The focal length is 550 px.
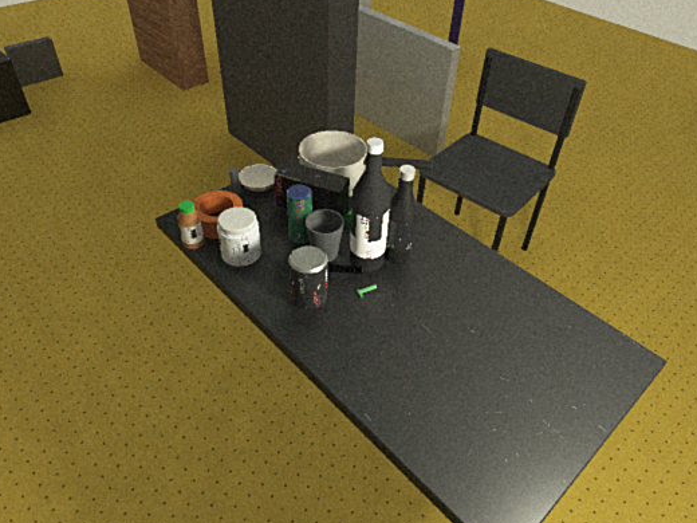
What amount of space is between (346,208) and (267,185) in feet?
0.671

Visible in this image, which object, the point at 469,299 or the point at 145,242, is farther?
the point at 145,242

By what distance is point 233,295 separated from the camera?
113.6 centimetres

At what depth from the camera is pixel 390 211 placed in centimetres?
113.0

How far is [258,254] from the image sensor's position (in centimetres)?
119.9

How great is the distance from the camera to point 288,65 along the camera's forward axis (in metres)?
2.480

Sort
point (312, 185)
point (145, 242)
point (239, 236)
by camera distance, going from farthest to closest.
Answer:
point (145, 242)
point (312, 185)
point (239, 236)

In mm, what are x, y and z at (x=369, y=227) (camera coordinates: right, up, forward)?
(42, 69, 1108)

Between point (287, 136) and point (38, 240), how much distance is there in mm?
1244

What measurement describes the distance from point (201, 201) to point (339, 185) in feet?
1.047

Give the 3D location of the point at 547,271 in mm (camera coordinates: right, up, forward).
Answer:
(903, -44, 2495)

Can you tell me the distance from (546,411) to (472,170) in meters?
1.437

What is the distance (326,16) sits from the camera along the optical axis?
214.4 centimetres

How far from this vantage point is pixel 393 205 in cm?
112.2

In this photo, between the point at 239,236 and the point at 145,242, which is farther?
the point at 145,242

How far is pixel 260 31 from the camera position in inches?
99.36

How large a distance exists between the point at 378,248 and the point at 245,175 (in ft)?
1.493

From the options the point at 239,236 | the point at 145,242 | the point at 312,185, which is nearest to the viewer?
the point at 239,236

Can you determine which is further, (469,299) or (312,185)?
(312,185)

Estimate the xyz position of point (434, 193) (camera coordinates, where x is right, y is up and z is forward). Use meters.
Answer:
(0.454, 0.357, 2.888)

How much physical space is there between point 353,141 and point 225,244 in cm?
47.1

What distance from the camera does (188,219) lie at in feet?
3.859

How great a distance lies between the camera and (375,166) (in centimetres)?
103.4
